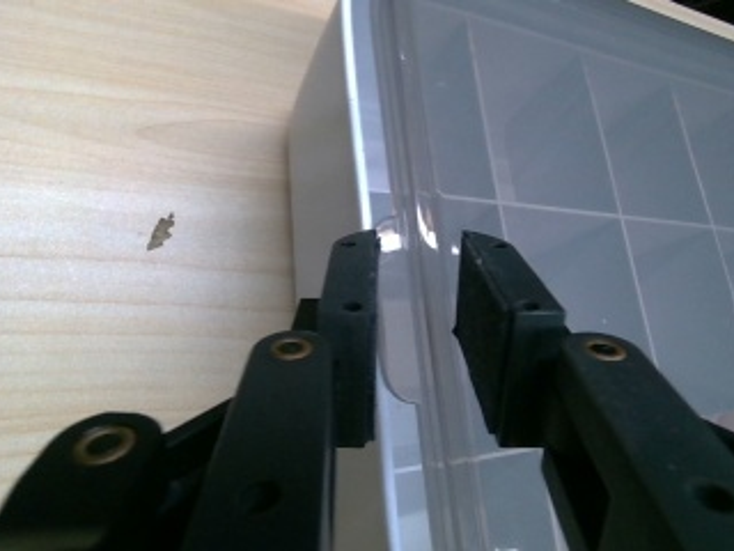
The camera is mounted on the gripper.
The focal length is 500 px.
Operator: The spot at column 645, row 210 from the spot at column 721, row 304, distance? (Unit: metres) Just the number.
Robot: 0.057
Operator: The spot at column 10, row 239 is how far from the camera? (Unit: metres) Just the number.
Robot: 0.161
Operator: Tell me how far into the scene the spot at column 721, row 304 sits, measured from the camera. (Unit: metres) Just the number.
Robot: 0.219
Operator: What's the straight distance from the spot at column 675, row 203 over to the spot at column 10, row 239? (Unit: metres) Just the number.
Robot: 0.262
